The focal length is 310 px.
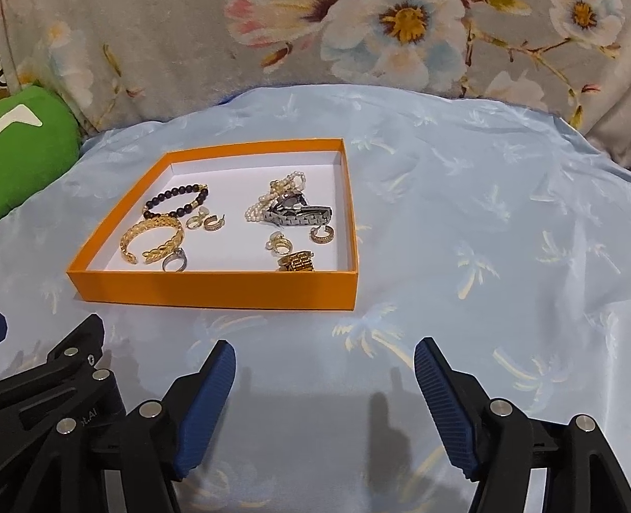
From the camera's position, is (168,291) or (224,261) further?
(224,261)

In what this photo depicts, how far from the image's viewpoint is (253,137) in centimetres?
38.7

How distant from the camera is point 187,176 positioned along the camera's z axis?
0.34 meters

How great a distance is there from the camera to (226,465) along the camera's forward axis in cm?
11.7

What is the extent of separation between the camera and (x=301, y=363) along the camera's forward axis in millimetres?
161

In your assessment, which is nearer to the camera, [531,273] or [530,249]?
[531,273]

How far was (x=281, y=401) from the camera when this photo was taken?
0.14 metres

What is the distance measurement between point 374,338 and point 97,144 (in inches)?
23.30

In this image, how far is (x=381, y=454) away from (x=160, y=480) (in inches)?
4.11

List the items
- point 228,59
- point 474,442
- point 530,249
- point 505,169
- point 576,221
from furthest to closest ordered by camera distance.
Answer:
point 228,59 > point 505,169 > point 576,221 > point 530,249 > point 474,442

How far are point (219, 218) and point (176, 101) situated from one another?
0.34 meters

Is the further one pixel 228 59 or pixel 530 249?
pixel 228 59

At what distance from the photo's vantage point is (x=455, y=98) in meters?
0.44

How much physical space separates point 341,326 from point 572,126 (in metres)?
0.56

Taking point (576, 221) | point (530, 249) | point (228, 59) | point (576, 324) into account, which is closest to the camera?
point (576, 324)

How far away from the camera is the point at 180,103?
468 mm

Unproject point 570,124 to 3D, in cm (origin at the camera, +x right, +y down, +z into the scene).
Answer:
(45.5, -24.4, 39.3)

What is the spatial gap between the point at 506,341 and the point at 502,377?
1.04 inches

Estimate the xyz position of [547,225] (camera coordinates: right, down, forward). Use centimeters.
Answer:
(21.9, -3.1, 24.0)

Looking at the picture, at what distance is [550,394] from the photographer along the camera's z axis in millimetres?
127

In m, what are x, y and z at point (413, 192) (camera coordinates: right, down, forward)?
(0.093, -0.061, 0.288)

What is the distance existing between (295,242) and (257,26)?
1.197ft

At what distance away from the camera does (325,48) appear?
402mm
